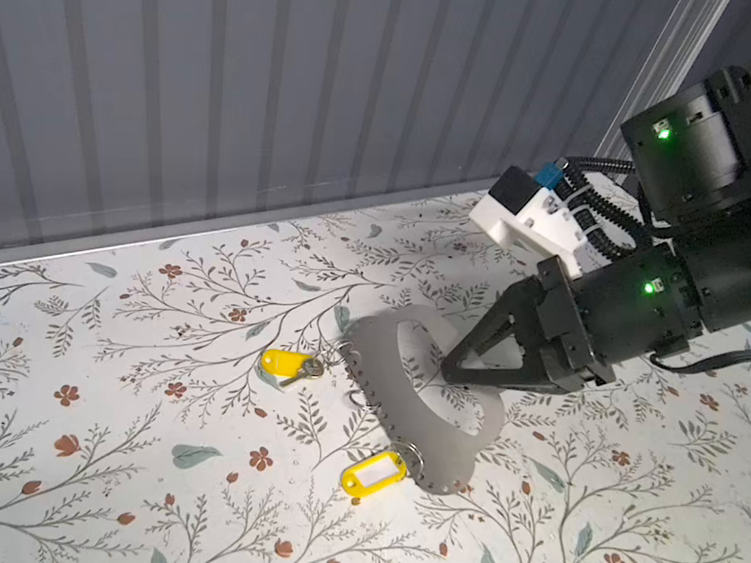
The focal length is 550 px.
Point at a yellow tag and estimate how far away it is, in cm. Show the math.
Location: (380, 472)
Opposite edges: (341, 488), (404, 461)
Size in pixels = sqrt((404 - 341)**2 + (488 - 461)**2) = 69 px
Real size ~ 5.0 cm
Depth = focal length * real size / size in pixels = 550 * 5.0 / 69 = 39.9 cm
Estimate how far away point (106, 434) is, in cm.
37.0
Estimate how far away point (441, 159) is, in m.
0.67
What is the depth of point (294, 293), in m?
0.49
